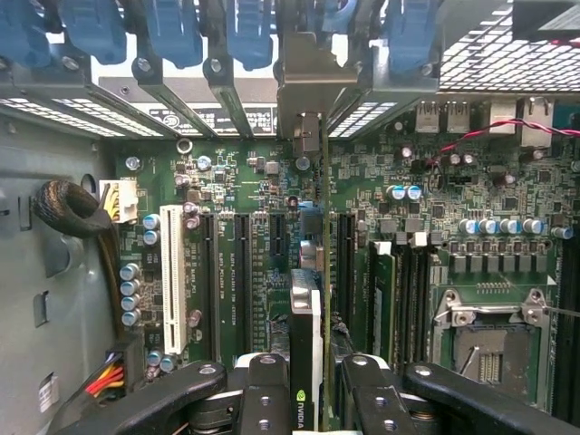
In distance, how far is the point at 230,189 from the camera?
212 mm

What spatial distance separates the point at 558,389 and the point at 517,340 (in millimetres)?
44

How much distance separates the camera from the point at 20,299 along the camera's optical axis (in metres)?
0.142

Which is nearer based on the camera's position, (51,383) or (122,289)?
(51,383)

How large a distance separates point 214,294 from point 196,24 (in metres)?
0.157

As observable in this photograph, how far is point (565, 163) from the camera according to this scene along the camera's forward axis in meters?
0.218

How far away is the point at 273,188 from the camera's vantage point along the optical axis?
212 millimetres

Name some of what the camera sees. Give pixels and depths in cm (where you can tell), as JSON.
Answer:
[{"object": "blue retaining clips", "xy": [248, 33], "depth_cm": 8.9}, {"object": "memory sockets", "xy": [400, 290]}, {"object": "motherboard", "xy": [273, 181], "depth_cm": 21.3}, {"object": "gpu", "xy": [306, 344], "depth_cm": 13.3}]

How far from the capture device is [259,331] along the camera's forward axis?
22.0 centimetres

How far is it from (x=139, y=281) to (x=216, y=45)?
15.9 cm

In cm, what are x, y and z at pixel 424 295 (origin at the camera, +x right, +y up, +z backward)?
(8.3, -4.6, -21.9)

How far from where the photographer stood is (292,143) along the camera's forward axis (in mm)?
212

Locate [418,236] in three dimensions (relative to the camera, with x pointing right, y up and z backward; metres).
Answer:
(0.073, -0.009, -0.201)

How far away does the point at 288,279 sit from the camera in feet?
0.718

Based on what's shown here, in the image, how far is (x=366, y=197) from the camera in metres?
0.215

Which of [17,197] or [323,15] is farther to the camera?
[17,197]

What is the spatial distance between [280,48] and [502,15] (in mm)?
60

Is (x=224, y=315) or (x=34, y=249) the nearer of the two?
(x=34, y=249)
